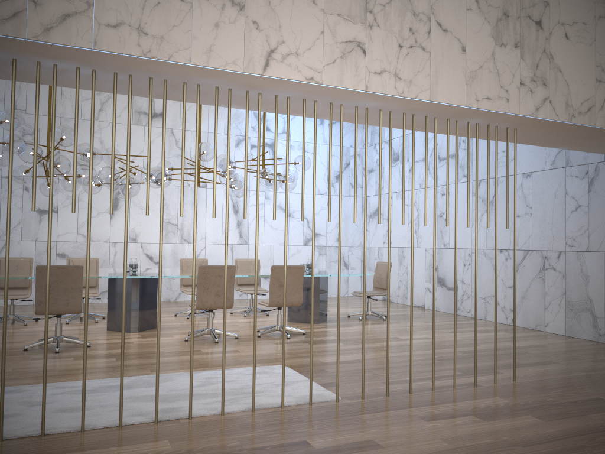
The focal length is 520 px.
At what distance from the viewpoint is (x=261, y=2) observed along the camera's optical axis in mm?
3802

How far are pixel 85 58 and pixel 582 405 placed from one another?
4.63 metres

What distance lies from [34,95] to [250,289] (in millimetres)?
5817

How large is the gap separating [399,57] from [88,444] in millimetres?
3619

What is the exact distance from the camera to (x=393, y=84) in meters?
4.24

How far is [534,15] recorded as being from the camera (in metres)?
4.89

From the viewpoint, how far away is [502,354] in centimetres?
631

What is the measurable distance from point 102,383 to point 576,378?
178 inches

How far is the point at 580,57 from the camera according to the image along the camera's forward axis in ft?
16.8

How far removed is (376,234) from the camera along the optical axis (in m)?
12.6

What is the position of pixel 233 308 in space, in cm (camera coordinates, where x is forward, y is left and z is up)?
(1031, 135, -160)

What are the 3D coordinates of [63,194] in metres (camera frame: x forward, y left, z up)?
(10.54, 4.81, 0.65)

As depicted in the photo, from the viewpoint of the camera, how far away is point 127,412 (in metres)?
3.85

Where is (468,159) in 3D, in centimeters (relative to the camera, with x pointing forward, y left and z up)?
(488, -155, 62)

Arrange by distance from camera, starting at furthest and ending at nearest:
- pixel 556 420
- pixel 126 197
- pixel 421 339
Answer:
pixel 421 339
pixel 556 420
pixel 126 197

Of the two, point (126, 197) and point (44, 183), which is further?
point (44, 183)

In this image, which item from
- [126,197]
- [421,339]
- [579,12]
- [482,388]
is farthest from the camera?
[421,339]

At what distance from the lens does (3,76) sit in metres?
3.93

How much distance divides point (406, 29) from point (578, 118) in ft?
6.77

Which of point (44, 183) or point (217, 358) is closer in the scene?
point (217, 358)

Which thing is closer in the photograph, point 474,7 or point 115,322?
point 474,7

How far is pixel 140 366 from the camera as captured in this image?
539 cm

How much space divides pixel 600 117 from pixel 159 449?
16.4 ft
